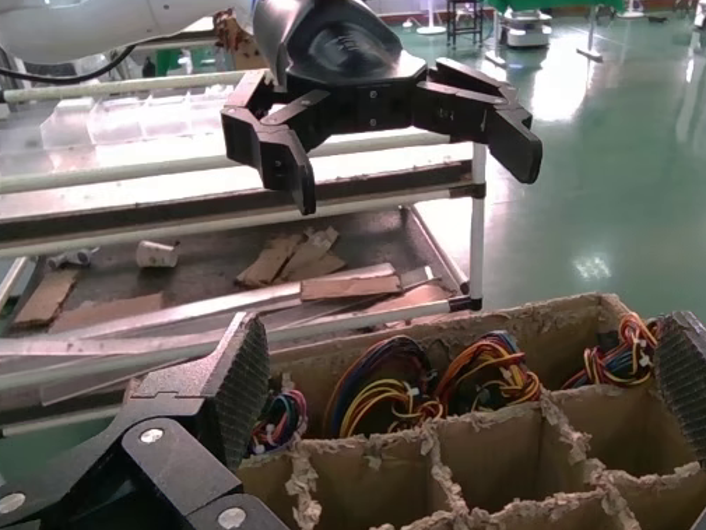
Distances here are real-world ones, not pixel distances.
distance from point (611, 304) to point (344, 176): 0.76 meters.
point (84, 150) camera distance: 1.39 meters.
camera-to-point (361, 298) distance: 1.52 meters.
